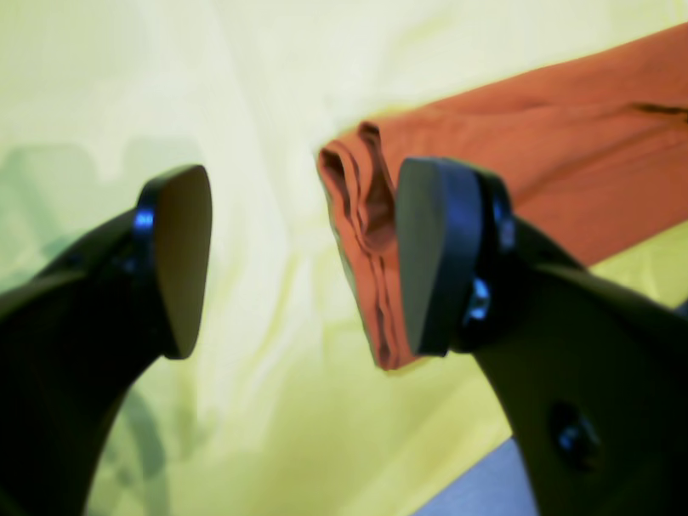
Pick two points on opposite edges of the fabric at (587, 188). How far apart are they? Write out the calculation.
Actual span ≈ 15.9 cm
Endpoints: (550, 67), (608, 256)
Span in pixels = sqrt((608 - 550)^2 + (256 - 67)^2) = 198 px
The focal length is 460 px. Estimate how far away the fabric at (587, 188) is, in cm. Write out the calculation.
Depth = focal length * actual span / span in pixels = 460 * 15.9 / 198 = 36.9 cm
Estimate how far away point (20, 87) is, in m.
0.20
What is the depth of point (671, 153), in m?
0.42
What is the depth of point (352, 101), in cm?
28.4
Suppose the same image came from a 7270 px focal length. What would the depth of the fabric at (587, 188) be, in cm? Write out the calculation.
Depth = focal length * actual span / span in pixels = 7270 * 15.9 / 198 = 583.8 cm
